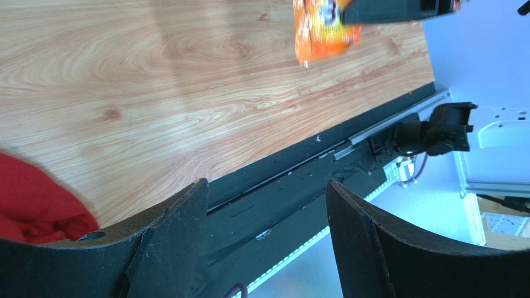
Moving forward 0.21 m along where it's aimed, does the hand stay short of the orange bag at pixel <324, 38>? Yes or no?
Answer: no
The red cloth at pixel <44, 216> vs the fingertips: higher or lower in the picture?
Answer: lower
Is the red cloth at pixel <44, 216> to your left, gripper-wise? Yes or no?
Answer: yes
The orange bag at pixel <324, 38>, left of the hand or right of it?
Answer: right
